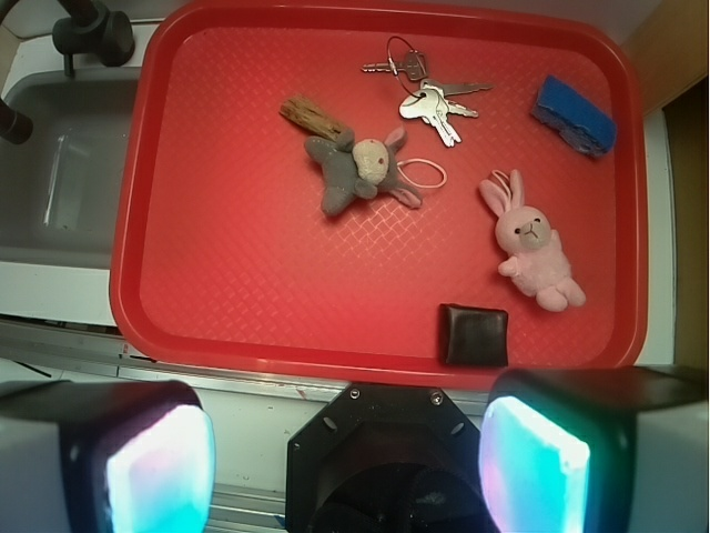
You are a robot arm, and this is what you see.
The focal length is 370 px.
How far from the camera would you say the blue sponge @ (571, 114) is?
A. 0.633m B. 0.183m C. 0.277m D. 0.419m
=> C
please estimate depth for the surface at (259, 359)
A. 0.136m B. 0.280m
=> B
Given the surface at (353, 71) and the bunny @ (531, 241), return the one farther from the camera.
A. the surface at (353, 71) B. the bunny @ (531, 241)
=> A
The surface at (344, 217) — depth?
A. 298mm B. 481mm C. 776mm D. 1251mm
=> A
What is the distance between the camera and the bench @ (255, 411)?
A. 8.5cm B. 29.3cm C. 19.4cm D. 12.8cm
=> B
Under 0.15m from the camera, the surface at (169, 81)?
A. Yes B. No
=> B
